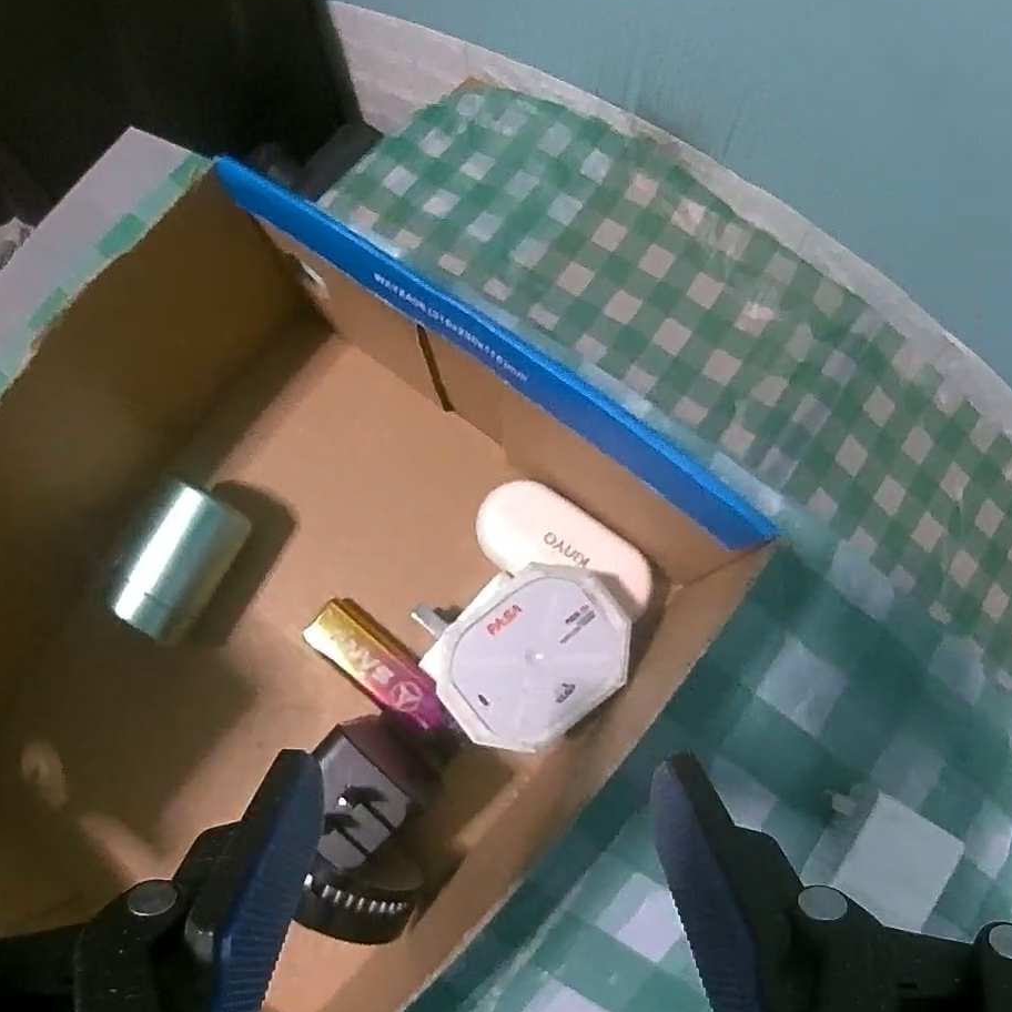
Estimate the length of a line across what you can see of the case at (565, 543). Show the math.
Physical size ≈ 7.0 cm
Endpoints: (479, 511), (652, 576)
Size in pixels = √((652 - 479)² + (576 - 511)²) = 185 px
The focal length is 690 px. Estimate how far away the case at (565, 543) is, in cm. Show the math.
Depth = focal length · physical size / size in pixels = 690 · 7.0 / 185 = 26.1 cm
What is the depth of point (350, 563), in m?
0.28
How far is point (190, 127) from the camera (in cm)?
68.0
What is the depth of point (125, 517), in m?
0.29
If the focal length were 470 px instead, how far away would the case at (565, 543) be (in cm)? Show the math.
Depth = focal length · physical size / size in pixels = 470 · 7.0 / 185 = 17.8 cm
